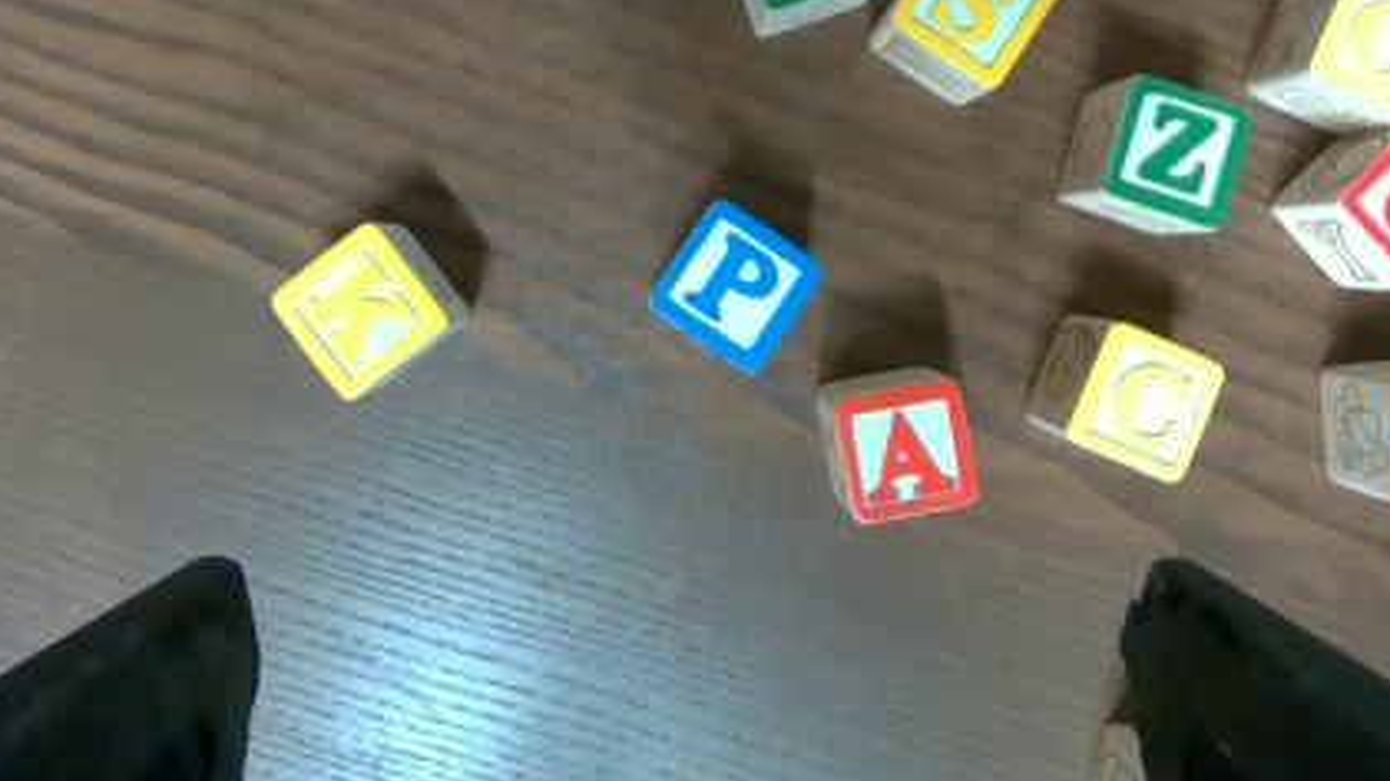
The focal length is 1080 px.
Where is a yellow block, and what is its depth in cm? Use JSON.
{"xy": [1150, 395], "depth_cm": 24.8}
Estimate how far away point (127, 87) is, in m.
0.273
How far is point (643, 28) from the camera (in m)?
0.277
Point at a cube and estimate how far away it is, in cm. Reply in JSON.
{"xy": [369, 306], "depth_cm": 24.4}
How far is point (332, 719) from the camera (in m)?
0.272
